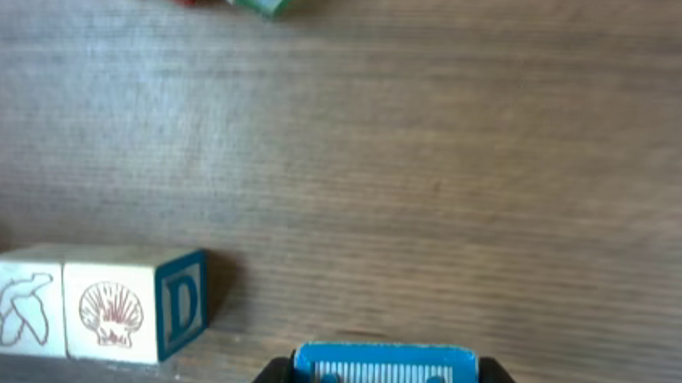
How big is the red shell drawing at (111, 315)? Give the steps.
Actual span ≈ 1.9 cm
Edge pixels: (111, 281), (111, 345)
Span in pixels = 345 - 281 = 64 px
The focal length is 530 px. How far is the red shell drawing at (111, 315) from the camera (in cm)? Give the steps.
Distance from the camera = focal length * actual span / span in pixels = 530 * 1.9 / 64 = 15.7 cm
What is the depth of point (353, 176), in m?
0.170
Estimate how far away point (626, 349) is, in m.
0.162
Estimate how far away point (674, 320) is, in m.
0.159
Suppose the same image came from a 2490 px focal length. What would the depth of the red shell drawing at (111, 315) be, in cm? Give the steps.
Distance from the camera = focal length * actual span / span in pixels = 2490 * 1.9 / 64 = 73.9 cm
